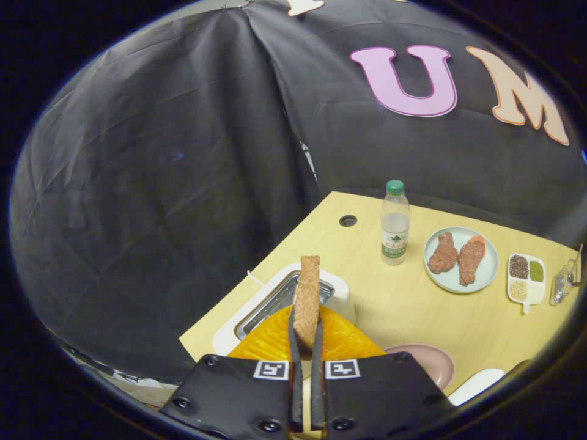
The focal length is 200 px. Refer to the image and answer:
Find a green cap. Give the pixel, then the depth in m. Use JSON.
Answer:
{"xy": [395, 187], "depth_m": 0.307}

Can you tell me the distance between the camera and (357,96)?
488 millimetres

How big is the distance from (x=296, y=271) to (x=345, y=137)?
1.865 ft

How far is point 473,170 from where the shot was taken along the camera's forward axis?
1.275ft

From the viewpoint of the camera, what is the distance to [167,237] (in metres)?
0.547

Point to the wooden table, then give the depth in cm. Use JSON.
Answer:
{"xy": [400, 305], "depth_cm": 33.6}

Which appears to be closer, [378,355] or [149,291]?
[378,355]

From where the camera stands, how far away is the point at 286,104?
0.660 meters

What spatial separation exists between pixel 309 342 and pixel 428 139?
2.059ft

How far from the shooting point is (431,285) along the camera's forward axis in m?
0.343

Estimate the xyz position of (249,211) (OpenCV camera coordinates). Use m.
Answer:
(-0.162, -0.038, 0.719)

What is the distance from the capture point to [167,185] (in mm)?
510

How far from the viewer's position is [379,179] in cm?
67.4

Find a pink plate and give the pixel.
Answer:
(430,361)

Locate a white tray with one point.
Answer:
[474,384]

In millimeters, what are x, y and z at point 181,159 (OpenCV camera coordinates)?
(-343, -213, 515)

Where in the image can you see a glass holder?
[562, 283]

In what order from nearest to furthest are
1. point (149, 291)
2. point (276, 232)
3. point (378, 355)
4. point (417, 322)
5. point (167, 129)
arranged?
1. point (378, 355)
2. point (417, 322)
3. point (167, 129)
4. point (149, 291)
5. point (276, 232)

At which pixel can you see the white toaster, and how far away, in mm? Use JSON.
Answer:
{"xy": [339, 293], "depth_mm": 243}

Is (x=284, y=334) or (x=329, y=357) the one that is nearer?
(x=329, y=357)

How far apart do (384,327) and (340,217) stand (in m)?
0.415

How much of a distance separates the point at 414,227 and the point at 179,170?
72.2 cm

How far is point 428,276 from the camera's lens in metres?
0.363
